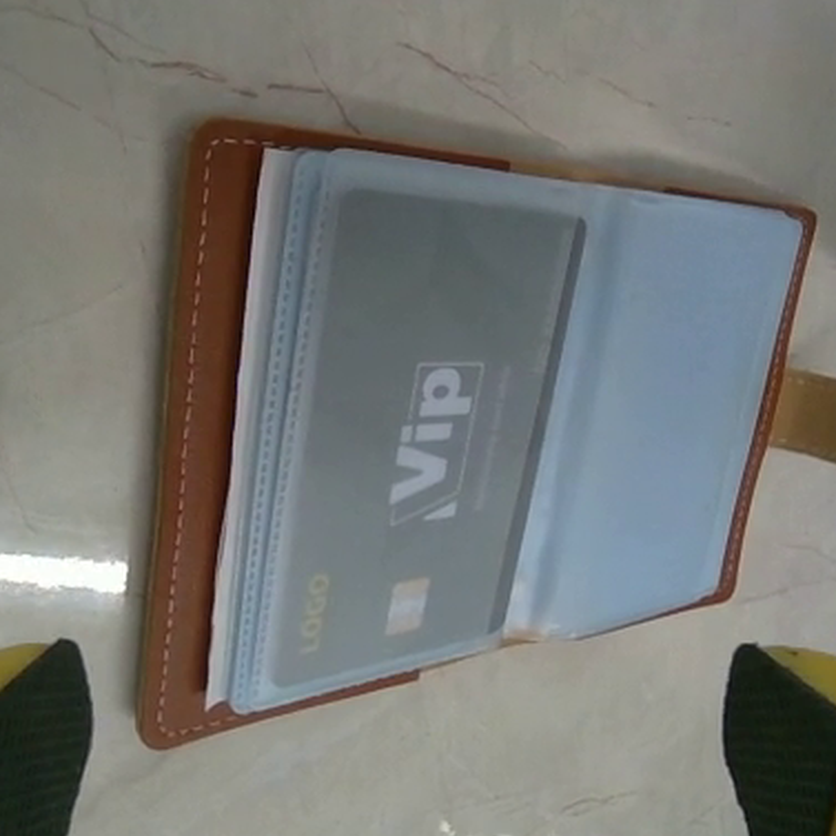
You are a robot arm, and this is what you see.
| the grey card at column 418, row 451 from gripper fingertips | 6.2 centimetres. |
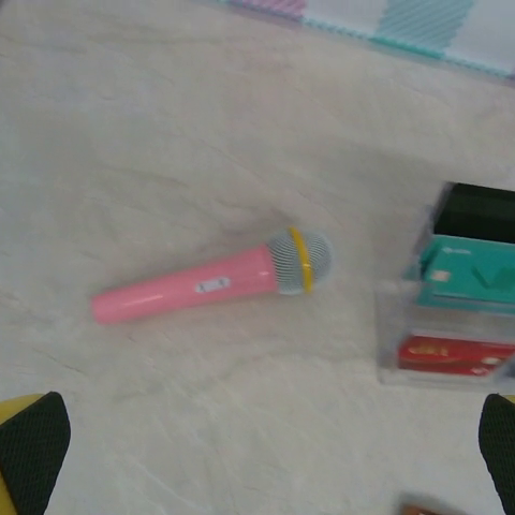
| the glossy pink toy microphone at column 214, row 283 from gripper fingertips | 21.4 centimetres. |
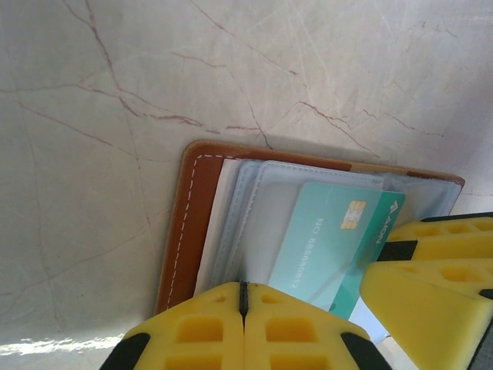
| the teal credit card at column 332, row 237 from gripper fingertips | 3.7 centimetres. |
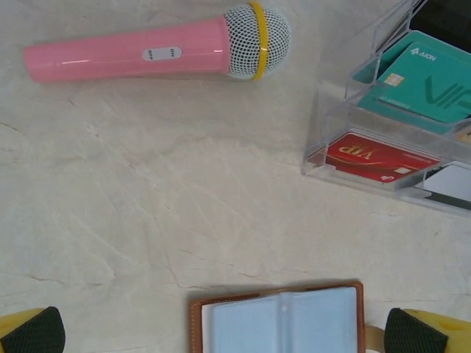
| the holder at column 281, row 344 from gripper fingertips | 19.2 centimetres. |
